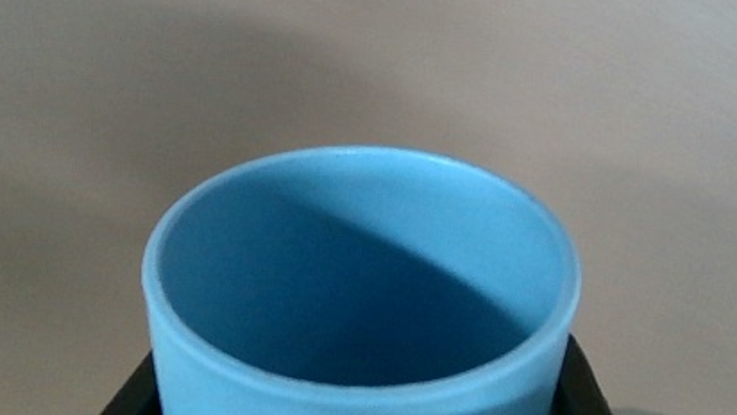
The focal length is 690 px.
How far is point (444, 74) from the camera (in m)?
0.29
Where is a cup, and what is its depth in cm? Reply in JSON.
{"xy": [362, 306], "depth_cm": 16.1}
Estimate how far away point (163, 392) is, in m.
0.11
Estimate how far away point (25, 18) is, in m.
0.30
